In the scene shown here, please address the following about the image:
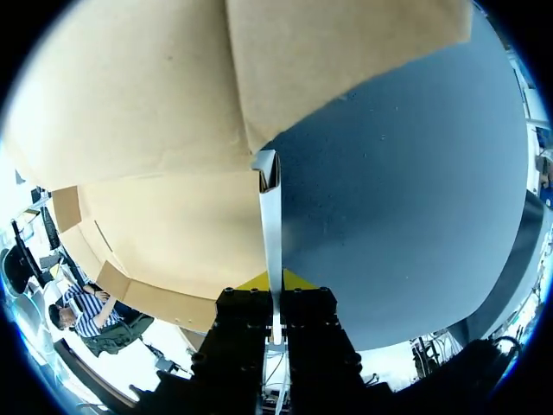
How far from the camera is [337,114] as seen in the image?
0.115 m

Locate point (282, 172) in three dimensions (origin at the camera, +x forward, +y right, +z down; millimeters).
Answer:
(135, 3, -27)

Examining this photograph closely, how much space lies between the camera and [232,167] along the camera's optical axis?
0.124 m

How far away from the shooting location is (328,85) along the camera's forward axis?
0.107 meters

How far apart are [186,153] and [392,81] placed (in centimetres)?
17.4

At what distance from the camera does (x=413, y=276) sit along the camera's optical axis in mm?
146

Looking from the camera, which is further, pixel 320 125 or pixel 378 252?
pixel 378 252

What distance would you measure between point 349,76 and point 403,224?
13.0cm

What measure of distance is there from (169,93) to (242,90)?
0.064 m

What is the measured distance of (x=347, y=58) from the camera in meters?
0.096

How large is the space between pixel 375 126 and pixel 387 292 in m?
0.166

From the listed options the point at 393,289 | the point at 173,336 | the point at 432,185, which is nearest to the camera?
the point at 432,185

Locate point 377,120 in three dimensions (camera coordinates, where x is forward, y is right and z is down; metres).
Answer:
(0.111, 0.074, -0.066)

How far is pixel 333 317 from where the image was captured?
2.57 inches

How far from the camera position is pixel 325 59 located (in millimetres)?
92

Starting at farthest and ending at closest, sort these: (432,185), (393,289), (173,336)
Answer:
(173,336) → (393,289) → (432,185)

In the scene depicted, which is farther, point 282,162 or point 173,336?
point 173,336

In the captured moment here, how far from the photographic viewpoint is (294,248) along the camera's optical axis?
6.07 inches

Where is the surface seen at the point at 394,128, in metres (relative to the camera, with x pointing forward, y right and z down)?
(0.110, 0.089, -0.061)

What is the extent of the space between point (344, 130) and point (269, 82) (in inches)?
2.49

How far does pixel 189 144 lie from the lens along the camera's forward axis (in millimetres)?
121

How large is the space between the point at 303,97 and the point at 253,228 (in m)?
0.102

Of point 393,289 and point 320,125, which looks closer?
point 320,125
